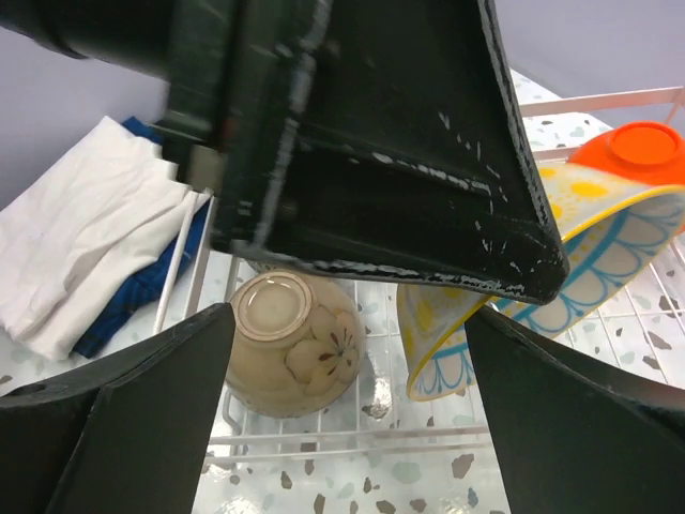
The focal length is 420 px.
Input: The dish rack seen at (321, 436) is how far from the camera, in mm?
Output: About 322 mm from the camera.
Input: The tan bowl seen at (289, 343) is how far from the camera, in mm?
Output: About 263 mm from the camera.
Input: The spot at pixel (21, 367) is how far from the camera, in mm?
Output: About 395 mm from the camera.
